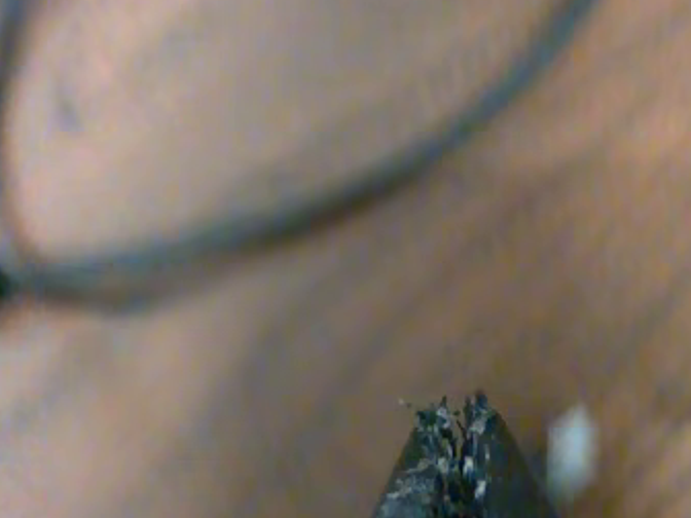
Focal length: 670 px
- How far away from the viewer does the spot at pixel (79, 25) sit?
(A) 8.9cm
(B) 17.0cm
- (B) 17.0cm
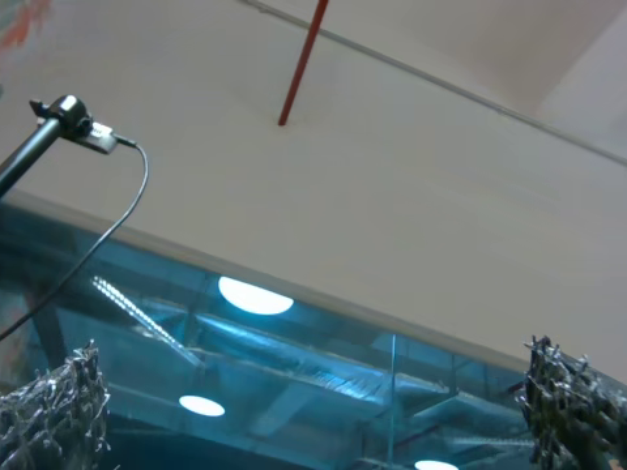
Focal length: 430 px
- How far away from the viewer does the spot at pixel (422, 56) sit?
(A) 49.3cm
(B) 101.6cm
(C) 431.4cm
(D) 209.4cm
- (D) 209.4cm
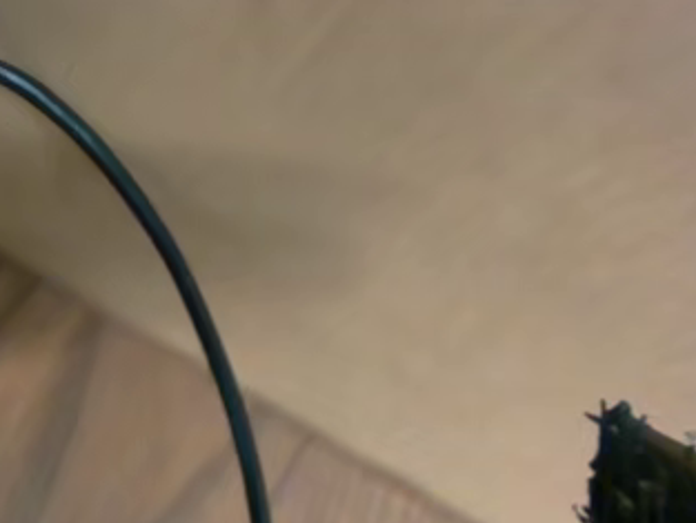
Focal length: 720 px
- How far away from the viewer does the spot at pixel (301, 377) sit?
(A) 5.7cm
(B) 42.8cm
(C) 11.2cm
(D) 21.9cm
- (D) 21.9cm
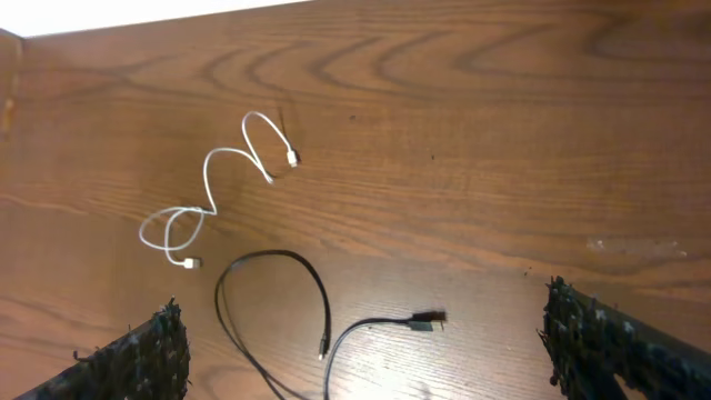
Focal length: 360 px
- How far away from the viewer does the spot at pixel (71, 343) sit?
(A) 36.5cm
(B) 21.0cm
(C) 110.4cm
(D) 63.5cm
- (D) 63.5cm
